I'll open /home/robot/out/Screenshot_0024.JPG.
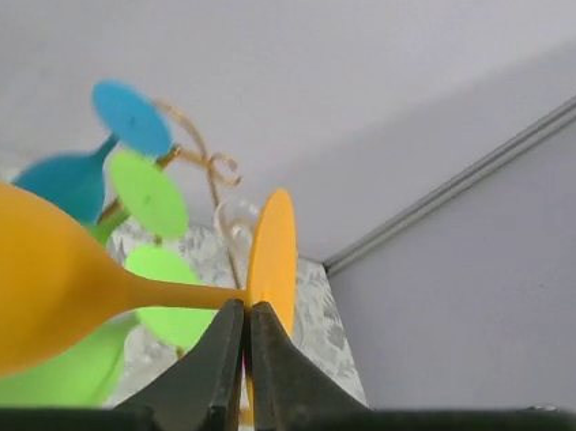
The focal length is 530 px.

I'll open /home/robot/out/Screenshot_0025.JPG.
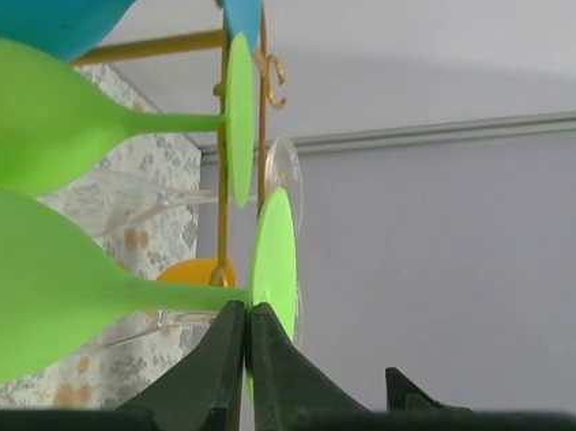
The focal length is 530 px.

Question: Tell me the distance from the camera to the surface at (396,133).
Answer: Approximately 103.2 centimetres.

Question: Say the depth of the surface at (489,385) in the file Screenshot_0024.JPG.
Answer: Approximately 96.0 centimetres.

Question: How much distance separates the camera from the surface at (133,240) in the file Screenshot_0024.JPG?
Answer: Approximately 83.0 centimetres.

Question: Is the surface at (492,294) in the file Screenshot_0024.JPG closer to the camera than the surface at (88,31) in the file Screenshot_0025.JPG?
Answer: No.

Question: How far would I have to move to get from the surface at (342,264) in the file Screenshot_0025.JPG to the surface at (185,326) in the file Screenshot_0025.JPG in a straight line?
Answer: Approximately 31.7 centimetres.

